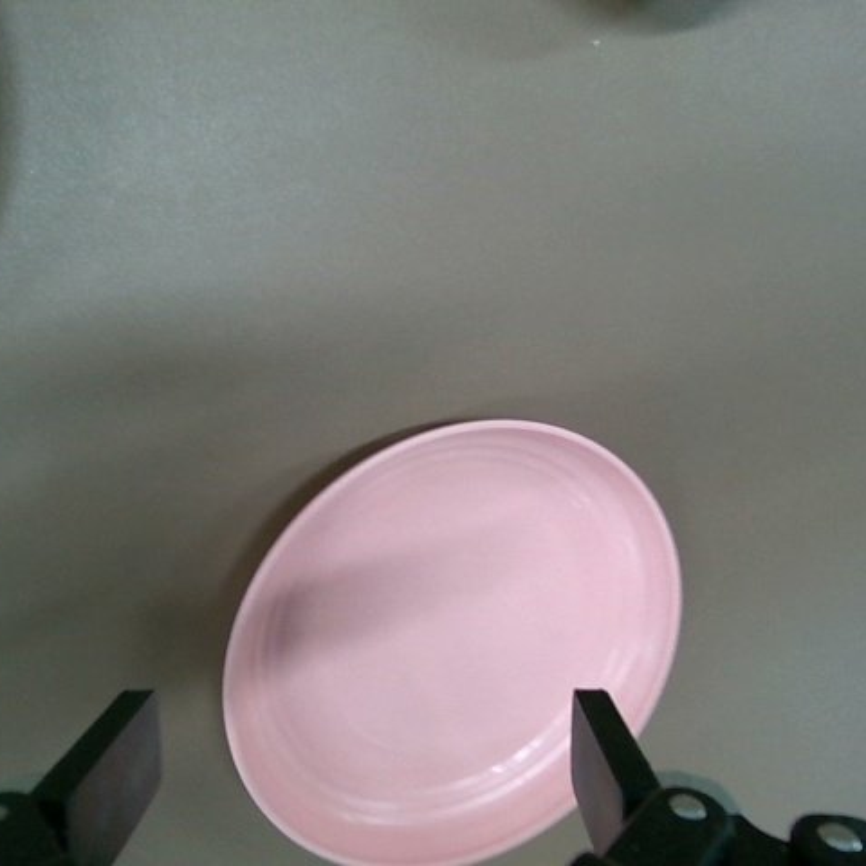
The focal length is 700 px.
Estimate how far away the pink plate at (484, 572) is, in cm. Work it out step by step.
True size ≈ 19.6 cm
Edges: (284, 830), (614, 459)
Size in pixels = √((614 - 284)² + (830 - 459)²) = 497 px
Distance from the camera = focal length · true size / size in pixels = 700 · 19.6 / 497 = 27.6 cm
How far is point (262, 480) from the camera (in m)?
0.259
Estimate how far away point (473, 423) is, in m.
0.263
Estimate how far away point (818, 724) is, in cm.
40.2
